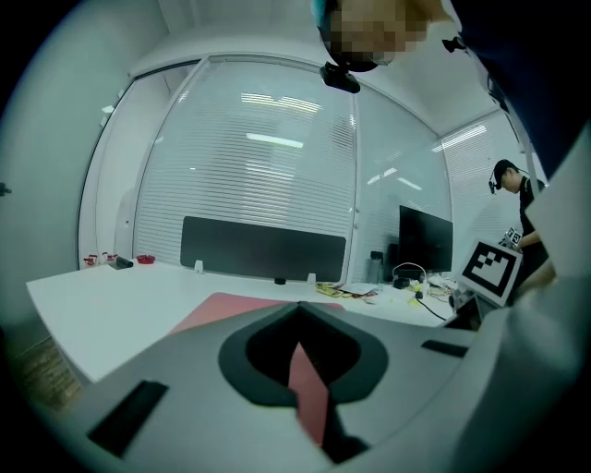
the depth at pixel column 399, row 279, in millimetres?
Around 607 millimetres
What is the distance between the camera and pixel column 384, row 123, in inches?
Around 32.4 inches
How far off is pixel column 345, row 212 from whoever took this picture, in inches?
Around 29.1 inches
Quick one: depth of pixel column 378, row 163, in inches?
Around 31.2 inches
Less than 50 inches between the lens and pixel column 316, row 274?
Yep
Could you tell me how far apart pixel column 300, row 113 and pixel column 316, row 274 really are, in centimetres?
Around 95.0 centimetres
